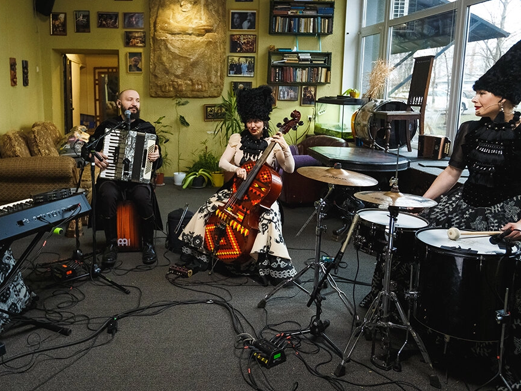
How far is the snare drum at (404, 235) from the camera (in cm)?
246.7
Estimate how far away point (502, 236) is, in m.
2.045
